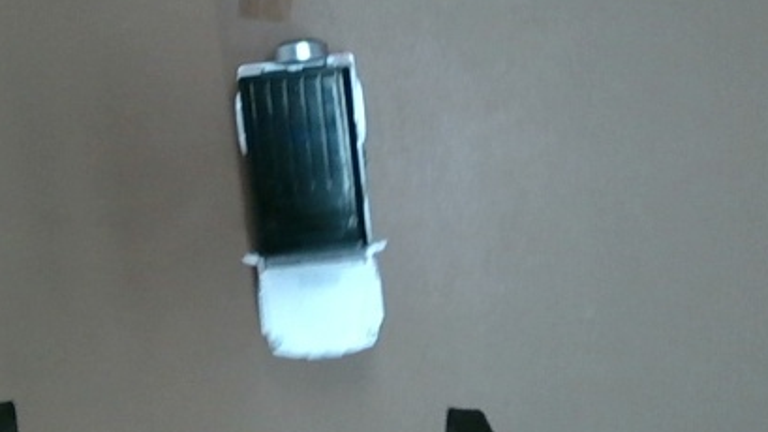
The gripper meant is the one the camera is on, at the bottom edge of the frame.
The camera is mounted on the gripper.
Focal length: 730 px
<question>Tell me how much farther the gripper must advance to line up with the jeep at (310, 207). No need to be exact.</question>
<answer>13 cm</answer>
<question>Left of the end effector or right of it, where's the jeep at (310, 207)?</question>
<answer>right</answer>
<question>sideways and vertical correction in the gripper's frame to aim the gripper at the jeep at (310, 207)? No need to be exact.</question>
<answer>right by 2 cm, then up by 3 cm</answer>
